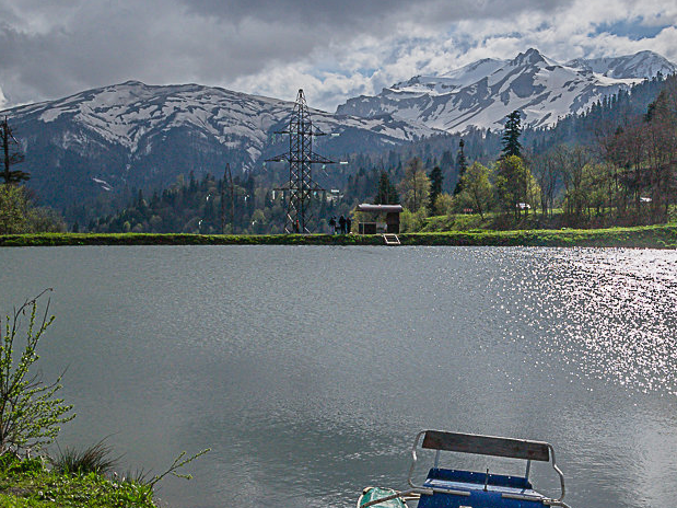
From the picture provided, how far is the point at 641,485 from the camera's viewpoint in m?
16.1

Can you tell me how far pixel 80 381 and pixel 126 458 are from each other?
8017 mm

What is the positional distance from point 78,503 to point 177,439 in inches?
243

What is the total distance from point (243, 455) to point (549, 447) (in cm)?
788

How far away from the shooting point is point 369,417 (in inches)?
821

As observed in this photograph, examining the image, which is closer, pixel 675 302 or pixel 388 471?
pixel 388 471

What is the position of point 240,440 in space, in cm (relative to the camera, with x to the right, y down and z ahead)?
(-261, 497, 1892)

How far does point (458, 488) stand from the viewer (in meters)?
12.9

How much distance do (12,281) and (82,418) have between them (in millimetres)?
35598

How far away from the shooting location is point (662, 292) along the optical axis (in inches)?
1942

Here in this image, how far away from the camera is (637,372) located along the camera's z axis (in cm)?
2698

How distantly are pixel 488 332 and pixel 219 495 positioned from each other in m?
21.8

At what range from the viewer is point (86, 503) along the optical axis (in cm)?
1297

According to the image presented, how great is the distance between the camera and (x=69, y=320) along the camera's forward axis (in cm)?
3679

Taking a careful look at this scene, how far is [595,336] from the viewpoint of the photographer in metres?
34.0

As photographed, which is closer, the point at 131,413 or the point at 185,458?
the point at 185,458

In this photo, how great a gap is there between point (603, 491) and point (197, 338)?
2080 cm

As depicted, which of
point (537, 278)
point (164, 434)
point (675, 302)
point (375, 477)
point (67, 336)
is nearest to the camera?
point (375, 477)

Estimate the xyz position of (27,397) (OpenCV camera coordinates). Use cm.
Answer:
(-665, 310, 1550)

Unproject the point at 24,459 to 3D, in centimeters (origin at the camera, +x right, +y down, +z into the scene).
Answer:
(-668, 438, 1531)

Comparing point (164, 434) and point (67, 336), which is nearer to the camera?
point (164, 434)

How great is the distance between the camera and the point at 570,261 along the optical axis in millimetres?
73928

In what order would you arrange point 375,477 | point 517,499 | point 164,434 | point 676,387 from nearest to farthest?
point 517,499 → point 375,477 → point 164,434 → point 676,387
